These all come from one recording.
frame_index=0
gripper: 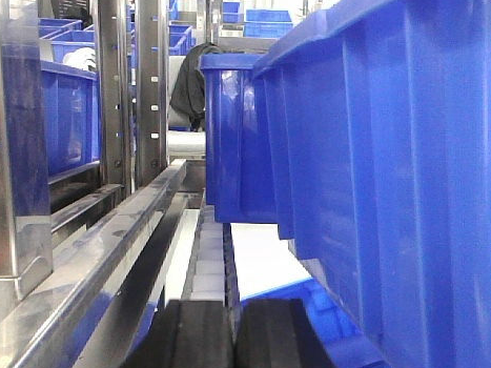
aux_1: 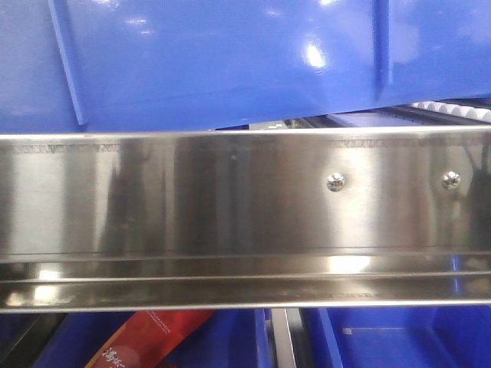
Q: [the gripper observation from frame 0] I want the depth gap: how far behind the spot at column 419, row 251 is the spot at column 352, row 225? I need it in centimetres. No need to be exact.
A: Something like 7 centimetres.
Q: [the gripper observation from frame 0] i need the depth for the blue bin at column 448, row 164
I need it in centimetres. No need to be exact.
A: About 17 centimetres.
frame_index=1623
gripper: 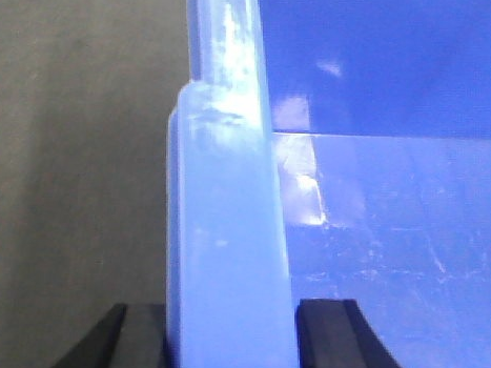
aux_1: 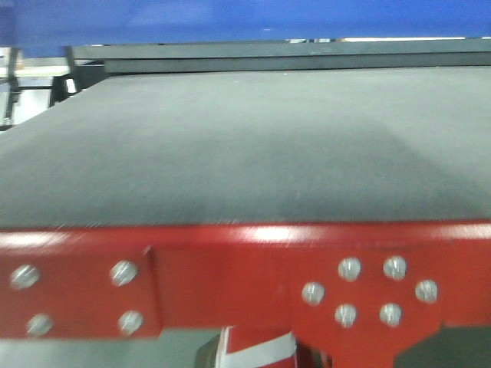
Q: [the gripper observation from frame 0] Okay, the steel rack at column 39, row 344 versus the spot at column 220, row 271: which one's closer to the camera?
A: It's the steel rack at column 39, row 344.
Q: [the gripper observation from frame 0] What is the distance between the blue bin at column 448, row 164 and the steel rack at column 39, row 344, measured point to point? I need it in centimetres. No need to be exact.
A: Approximately 18 centimetres.
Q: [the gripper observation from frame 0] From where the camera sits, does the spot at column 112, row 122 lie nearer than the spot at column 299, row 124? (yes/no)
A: No
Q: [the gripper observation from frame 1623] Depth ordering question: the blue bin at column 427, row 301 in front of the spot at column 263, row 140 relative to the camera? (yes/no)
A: No
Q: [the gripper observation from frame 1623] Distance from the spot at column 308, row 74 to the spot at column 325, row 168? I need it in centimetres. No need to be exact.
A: It comes to 7 centimetres.
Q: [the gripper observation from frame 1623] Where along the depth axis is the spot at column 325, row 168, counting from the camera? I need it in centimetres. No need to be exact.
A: The camera is 33 centimetres from the spot at column 325, row 168.
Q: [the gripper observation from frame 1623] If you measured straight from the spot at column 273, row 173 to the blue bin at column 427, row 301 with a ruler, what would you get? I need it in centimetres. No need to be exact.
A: About 22 centimetres apart.
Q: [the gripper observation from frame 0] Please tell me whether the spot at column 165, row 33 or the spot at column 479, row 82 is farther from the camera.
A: The spot at column 165, row 33 is farther.
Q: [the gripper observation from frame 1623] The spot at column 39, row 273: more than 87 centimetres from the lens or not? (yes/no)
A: No
